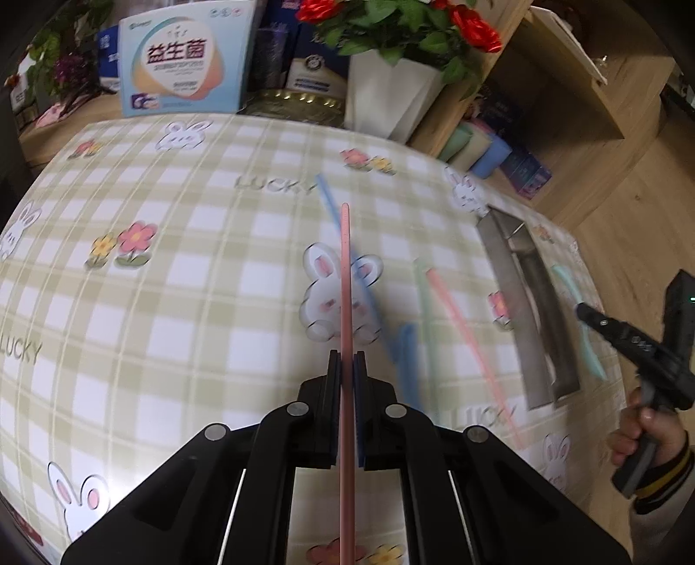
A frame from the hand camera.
<question>what is distance between the point at (219, 273) and the checked tablecloth seen at (174, 283)
Tell me briefly.</question>
<answer>4.1 cm</answer>
<question>what depth is the checked tablecloth seen at (174, 283) at
Tell me briefly.</question>
<answer>It's roughly 19.0 cm from the lens.</answer>
<question>camera to the point at (126, 345) distance pls
Tell me briefly.</question>
<answer>15.1 cm, roughly.</answer>
<question>Find the depth of the point at (381, 311). Tell me briefly.</question>
<answer>23.7 cm from the camera.</answer>
<question>i need the depth for the point at (257, 269)
Tell me briefly.</question>
<answer>22.1 cm from the camera.</answer>
<question>How far away does the point at (279, 379) sit from the point where this was shot? Tell me briefly.</question>
<answer>The point at (279, 379) sits about 18.2 cm away.</answer>
<question>What's the depth of the point at (219, 273) in this frame? Tell me briefly.</question>
<answer>Roughly 20.8 cm from the viewpoint.</answer>
<question>depth from camera for the point at (260, 344)
Tell me briefly.</question>
<answer>Around 19.0 cm.</answer>
